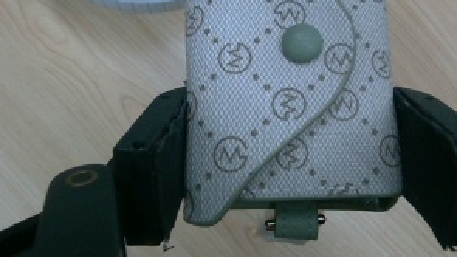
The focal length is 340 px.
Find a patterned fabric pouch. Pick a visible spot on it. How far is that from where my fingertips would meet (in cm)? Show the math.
Where the fingertips would meet: at (290, 107), depth ≈ 11.2 cm
Patterned fabric pouch: at (288, 48), depth ≈ 8.4 cm
Ahead = object depth - fingertip depth = 8.4 - 11.2 = -2.8 cm
Right of the fingertips ≈ -0.3 cm
Down from the fingertips ≈ -1.6 cm
Total distance = sqrt(ahead^2 + right^2 + down^2) = sqrt((-2.8)^2 + (-0.3)^2 + (-1.6)^2) = 3.2 cm
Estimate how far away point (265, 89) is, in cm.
8.3
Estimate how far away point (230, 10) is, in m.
0.087
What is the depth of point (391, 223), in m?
0.231
